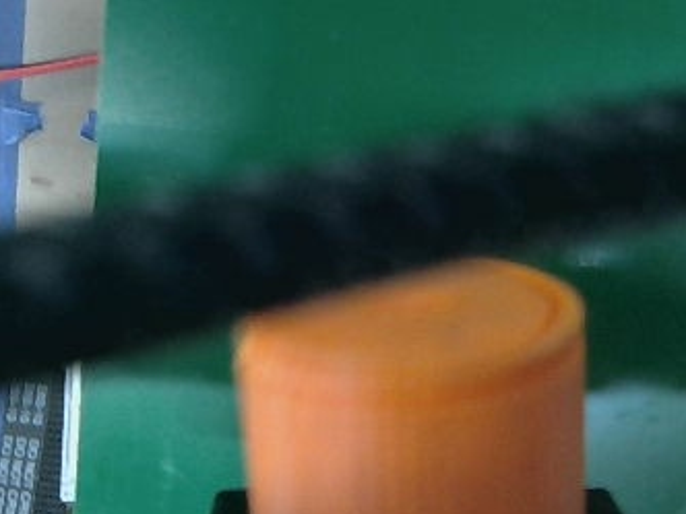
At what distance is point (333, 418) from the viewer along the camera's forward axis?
0.434 ft

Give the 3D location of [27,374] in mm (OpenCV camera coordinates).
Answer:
(-44, 16, 135)

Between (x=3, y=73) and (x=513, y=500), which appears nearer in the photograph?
(x=513, y=500)

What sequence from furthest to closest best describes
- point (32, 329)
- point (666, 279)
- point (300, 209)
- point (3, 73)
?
point (3, 73)
point (666, 279)
point (300, 209)
point (32, 329)

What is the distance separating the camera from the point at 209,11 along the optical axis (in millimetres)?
168

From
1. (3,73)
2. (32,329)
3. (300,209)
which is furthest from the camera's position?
(3,73)

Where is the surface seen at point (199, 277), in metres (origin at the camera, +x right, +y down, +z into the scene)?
(-0.021, 0.003, 0.143)

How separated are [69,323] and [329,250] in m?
0.04

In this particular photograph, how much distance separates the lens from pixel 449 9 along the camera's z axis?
0.541ft

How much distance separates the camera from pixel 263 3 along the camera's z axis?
0.17 metres

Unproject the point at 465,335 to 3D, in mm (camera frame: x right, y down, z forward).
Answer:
(18, 11, 140)

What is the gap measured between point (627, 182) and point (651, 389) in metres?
0.04

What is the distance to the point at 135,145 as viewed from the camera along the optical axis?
17.5 cm

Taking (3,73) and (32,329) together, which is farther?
(3,73)

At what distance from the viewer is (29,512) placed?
279 mm

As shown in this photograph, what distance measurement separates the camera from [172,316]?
0.14 m

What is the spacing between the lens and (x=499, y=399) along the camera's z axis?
0.13 m

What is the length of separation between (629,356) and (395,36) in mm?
73

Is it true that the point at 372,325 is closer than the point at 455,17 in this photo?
Yes

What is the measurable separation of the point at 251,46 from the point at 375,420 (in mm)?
74

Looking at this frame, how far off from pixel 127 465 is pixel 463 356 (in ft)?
0.29

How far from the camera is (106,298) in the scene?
0.452 feet

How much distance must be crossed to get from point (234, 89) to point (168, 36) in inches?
0.60
